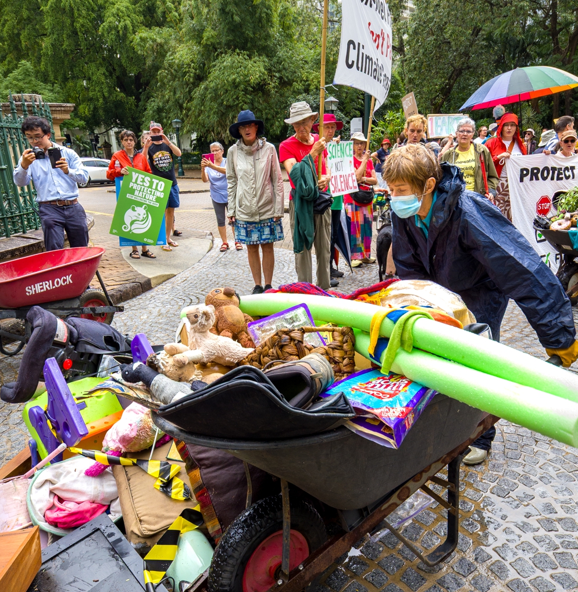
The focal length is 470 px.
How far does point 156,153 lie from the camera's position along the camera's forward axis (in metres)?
8.23

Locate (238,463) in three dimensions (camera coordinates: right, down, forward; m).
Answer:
(-0.21, 0.68, 1.89)

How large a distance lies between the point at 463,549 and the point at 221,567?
4.16ft

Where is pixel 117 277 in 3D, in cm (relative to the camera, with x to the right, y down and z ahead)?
(-249, -26, 688)

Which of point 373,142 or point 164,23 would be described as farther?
point 164,23

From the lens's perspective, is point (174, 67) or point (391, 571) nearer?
point (391, 571)

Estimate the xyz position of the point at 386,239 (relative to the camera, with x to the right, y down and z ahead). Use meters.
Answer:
(1.15, -0.67, 5.53)

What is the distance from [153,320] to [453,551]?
4.14 meters

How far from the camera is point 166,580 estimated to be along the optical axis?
6.17 feet

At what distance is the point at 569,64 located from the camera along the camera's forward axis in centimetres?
1802

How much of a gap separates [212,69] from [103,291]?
19.3 m

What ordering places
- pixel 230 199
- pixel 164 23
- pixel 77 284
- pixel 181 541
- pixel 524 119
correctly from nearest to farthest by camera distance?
1. pixel 181 541
2. pixel 77 284
3. pixel 230 199
4. pixel 524 119
5. pixel 164 23

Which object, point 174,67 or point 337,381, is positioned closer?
point 337,381

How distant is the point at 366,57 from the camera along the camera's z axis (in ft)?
15.7

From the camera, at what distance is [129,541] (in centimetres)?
199

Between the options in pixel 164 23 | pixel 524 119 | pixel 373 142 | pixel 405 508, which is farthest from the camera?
pixel 164 23

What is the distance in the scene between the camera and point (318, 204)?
219 inches

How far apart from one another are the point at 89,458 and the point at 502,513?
7.09ft

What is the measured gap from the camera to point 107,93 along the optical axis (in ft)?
92.2

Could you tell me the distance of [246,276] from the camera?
7.11m

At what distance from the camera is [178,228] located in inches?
435

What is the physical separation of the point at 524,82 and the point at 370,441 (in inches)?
337

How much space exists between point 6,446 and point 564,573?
11.5 feet
